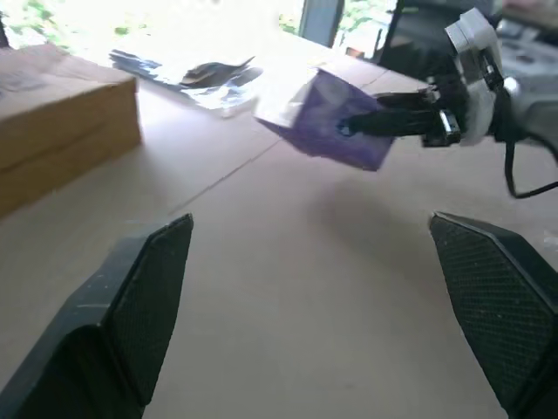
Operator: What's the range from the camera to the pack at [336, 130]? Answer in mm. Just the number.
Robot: 343
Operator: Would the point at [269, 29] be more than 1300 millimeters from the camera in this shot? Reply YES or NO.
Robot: NO
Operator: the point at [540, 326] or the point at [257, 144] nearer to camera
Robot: point at [540, 326]
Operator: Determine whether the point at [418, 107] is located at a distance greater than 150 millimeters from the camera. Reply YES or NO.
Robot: YES
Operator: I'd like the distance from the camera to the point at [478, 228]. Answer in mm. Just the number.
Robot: 80
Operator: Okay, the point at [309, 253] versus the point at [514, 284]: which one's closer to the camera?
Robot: point at [514, 284]
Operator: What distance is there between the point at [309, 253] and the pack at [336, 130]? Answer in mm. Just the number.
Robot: 126
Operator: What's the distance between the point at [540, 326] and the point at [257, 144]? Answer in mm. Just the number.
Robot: 419
